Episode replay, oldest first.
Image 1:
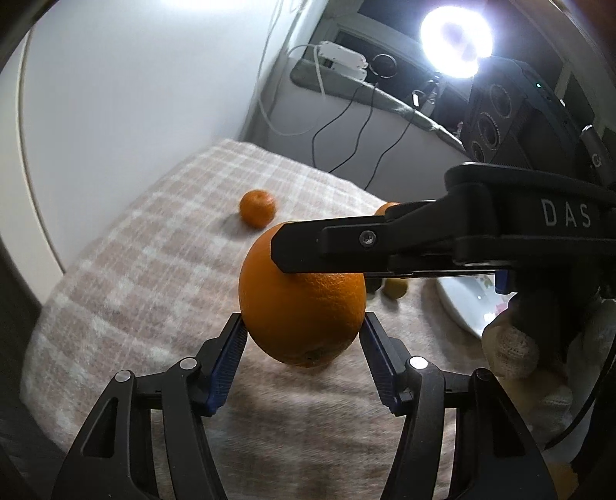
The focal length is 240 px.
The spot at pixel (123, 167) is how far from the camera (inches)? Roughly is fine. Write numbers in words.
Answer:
Seven inches.
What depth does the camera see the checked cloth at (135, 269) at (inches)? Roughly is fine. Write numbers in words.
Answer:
Six inches.
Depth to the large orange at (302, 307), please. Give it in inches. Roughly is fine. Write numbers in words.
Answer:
Four inches.
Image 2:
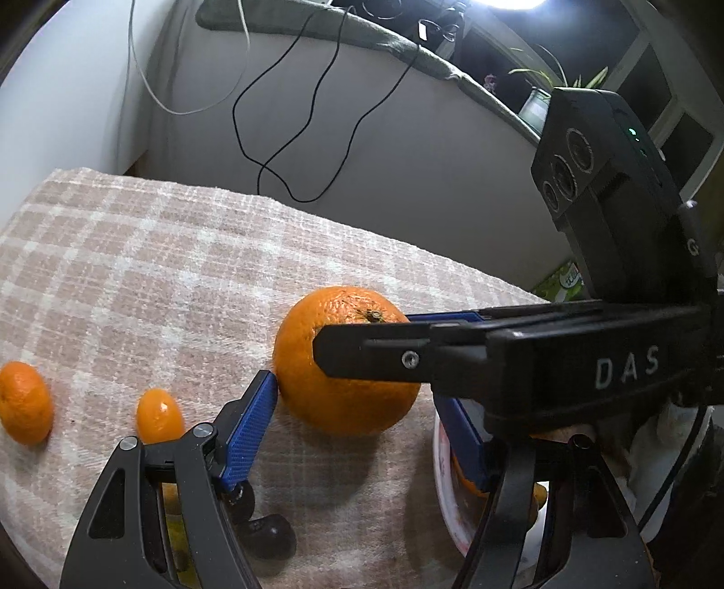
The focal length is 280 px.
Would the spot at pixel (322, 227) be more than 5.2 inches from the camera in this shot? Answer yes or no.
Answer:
Yes.
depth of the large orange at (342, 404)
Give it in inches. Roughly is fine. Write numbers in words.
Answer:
Four inches.
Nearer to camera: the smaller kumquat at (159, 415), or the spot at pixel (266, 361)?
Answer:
The smaller kumquat at (159, 415).
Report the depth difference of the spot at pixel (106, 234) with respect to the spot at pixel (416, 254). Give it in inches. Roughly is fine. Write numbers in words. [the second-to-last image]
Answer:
Four inches.
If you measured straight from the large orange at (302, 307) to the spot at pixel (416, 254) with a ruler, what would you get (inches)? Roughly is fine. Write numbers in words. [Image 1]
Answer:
Two inches.
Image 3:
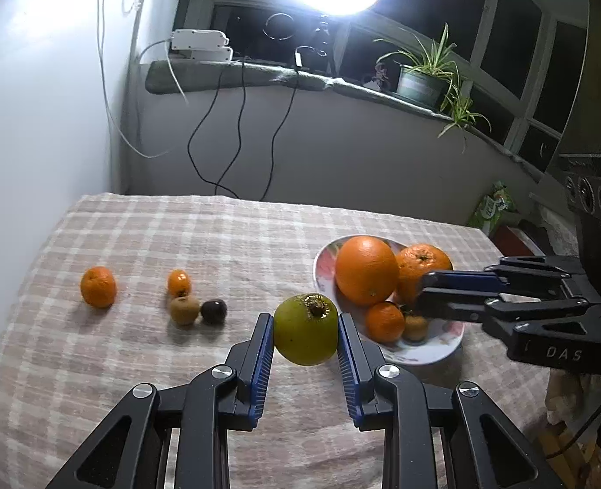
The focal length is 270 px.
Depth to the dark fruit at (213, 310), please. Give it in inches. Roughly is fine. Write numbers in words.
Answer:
Nine inches.
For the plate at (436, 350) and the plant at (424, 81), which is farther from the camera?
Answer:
The plant.
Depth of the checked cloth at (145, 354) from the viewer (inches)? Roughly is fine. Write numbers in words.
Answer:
Seven inches.
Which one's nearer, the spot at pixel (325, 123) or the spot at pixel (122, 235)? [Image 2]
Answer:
The spot at pixel (122, 235).
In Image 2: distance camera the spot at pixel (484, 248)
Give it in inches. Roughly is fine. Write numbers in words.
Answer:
Twenty-seven inches.
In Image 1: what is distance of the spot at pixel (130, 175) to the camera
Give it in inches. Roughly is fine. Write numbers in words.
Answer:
Eight inches.
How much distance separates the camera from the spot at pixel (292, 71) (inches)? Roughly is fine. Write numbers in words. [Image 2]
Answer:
Twelve inches.
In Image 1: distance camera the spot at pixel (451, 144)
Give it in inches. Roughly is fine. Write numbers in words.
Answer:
Twenty-two inches.
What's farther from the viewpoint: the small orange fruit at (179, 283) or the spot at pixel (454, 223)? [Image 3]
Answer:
The spot at pixel (454, 223).
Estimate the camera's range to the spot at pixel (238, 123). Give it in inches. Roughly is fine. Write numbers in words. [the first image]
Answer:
Nineteen inches.
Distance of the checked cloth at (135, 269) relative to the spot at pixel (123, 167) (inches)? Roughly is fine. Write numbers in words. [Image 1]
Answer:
Five inches.
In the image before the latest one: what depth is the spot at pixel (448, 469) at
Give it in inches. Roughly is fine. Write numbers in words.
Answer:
Five inches.
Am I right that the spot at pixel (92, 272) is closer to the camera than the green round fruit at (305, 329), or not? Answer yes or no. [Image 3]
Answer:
No.
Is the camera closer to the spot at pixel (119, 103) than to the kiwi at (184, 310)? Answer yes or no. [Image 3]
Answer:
No.
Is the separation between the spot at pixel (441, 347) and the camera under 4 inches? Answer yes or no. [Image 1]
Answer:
No.
